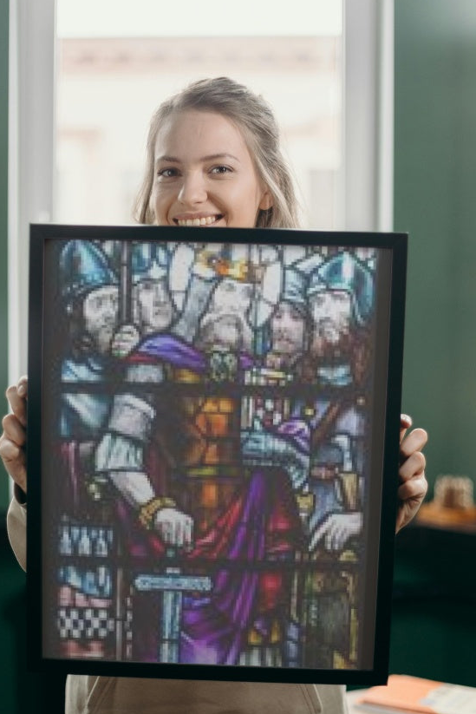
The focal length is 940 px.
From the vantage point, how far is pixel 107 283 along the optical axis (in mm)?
884

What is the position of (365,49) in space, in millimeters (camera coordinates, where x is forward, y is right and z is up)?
(2577, 343, 828)

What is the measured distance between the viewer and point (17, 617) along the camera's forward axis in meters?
2.42

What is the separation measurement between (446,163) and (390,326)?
1.81 meters

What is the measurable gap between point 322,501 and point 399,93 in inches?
74.1

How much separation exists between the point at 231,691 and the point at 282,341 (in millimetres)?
402

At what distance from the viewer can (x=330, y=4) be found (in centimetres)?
258

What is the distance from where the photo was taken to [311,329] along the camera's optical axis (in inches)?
34.9

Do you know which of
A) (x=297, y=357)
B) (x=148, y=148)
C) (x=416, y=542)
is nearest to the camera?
(x=297, y=357)

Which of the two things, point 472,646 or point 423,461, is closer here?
point 423,461

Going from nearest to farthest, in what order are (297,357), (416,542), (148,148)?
(297,357) < (148,148) < (416,542)

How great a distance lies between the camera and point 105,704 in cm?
102

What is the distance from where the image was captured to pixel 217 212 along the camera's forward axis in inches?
43.0

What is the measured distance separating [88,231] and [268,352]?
20cm

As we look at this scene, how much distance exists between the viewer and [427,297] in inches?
102

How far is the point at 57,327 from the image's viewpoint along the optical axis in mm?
888

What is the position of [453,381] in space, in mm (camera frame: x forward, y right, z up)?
(2596, 592, -67)

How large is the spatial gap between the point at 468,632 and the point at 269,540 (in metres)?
1.76

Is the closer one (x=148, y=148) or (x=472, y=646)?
(x=148, y=148)

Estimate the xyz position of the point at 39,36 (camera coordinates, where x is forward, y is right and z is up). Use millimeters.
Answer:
(2561, -535, 863)

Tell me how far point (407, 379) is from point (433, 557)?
1.59ft

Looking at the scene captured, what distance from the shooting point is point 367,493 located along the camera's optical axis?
895 mm

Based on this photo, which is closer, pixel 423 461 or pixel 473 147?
pixel 423 461
